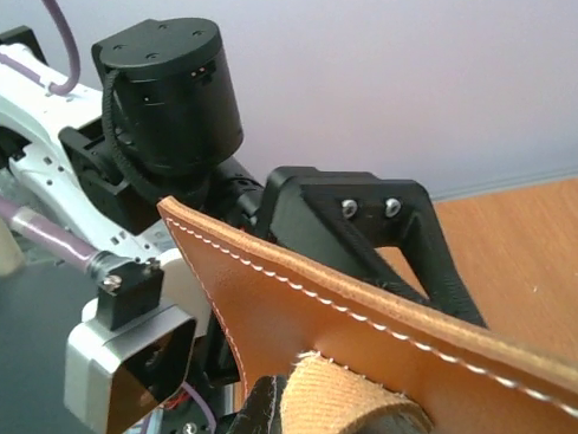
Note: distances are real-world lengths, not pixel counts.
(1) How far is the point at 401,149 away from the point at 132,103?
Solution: 610 millimetres.
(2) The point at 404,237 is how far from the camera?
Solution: 177 millimetres.
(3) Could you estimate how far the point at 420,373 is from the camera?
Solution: 70 millimetres.
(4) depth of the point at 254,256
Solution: 92 millimetres.
